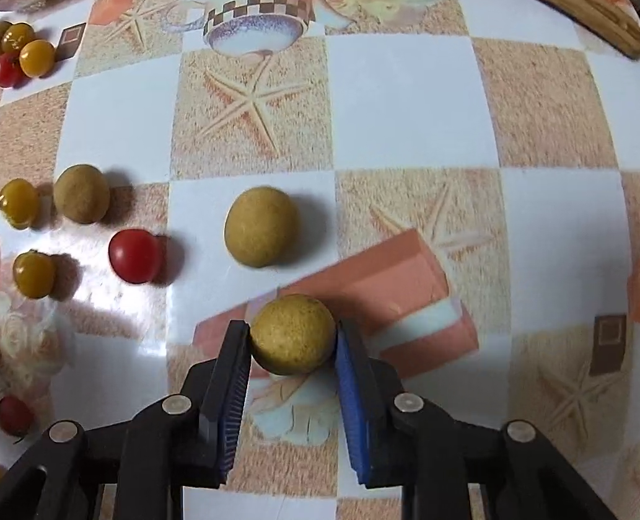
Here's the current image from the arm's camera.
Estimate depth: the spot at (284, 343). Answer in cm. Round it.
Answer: approximately 10 cm
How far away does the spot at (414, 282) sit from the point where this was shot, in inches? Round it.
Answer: approximately 5 in
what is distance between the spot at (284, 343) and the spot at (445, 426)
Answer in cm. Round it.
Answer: approximately 5 cm
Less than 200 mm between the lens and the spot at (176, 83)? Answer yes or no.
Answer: yes
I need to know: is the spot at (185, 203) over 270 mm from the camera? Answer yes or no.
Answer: no
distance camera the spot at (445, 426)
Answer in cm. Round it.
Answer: approximately 7 cm
